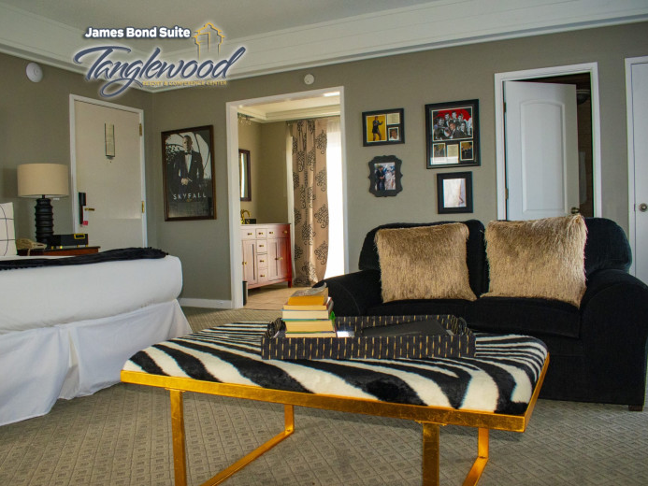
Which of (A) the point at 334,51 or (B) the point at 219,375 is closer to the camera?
(B) the point at 219,375

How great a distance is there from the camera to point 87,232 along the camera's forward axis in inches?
201

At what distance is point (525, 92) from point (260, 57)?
8.33ft

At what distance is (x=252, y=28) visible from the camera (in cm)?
494

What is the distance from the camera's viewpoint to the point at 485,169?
4523 mm

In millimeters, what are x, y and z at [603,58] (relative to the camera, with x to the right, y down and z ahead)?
(2285, -1510, 4233)

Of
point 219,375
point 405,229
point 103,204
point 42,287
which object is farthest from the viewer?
point 103,204

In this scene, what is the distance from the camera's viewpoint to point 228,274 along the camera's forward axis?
220 inches

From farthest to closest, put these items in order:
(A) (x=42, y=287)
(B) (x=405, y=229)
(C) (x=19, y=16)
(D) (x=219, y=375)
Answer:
(C) (x=19, y=16) > (B) (x=405, y=229) > (A) (x=42, y=287) > (D) (x=219, y=375)

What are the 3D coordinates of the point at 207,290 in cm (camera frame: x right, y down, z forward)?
(-131, 53, 572)

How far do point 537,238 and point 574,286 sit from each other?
1.01 feet

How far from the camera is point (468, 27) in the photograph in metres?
4.39

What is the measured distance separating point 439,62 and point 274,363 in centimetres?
395

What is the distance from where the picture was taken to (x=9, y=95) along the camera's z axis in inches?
175

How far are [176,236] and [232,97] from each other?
5.58 feet

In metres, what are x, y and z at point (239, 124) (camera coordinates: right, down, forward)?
(-1.26, -1.77, 7.65)

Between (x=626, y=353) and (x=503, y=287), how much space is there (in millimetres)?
695

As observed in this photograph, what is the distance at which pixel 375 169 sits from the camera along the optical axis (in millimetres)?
4859

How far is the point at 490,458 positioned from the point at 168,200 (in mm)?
4873

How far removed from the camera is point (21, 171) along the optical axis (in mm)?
4198

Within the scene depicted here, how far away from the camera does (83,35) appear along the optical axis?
4855 mm

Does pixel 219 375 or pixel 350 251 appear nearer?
pixel 219 375

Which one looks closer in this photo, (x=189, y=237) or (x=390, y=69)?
(x=390, y=69)
